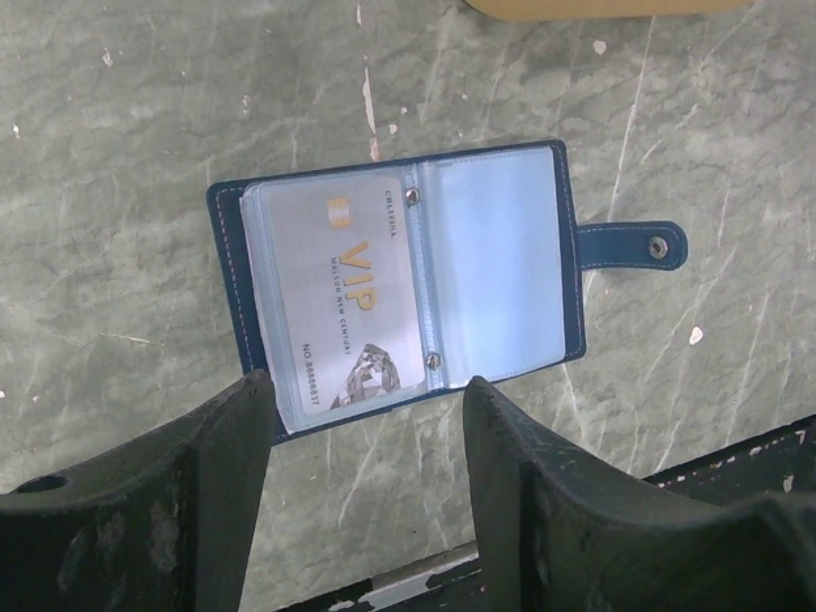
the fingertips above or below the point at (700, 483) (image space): above
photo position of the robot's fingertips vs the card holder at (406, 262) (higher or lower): lower
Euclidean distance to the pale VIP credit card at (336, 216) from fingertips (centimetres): 8.7
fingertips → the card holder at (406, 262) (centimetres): 8.9
